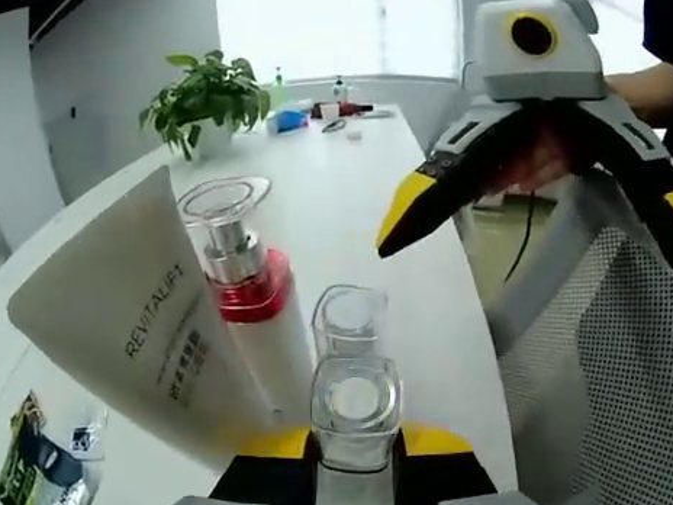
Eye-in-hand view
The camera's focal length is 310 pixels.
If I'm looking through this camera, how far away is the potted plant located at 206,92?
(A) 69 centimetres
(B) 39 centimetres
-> A
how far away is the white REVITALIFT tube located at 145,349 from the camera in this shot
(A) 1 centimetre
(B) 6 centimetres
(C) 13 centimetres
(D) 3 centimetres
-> B
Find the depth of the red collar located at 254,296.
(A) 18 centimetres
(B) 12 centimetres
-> B
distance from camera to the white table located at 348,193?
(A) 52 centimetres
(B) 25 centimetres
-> A
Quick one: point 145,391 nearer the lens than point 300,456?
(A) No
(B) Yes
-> B
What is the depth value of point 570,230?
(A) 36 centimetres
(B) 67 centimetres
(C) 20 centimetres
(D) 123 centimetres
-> C
